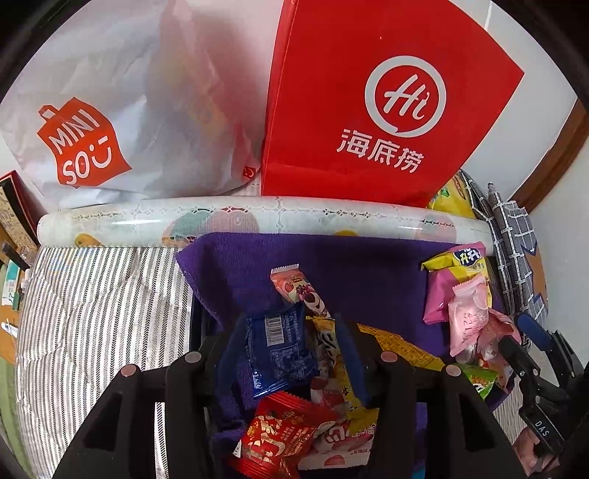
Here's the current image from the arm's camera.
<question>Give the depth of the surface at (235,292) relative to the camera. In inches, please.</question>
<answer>Approximately 6.9 inches.</answer>
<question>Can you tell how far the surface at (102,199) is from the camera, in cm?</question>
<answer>Approximately 15.5 centimeters.</answer>
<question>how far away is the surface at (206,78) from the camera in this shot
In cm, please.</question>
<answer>Approximately 13.8 centimeters.</answer>
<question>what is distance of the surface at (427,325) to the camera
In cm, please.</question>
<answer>Approximately 19.3 centimeters.</answer>
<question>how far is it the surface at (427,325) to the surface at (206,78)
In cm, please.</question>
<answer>Approximately 31.0 centimeters.</answer>
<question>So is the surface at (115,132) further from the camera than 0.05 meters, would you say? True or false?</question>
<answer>True.</answer>
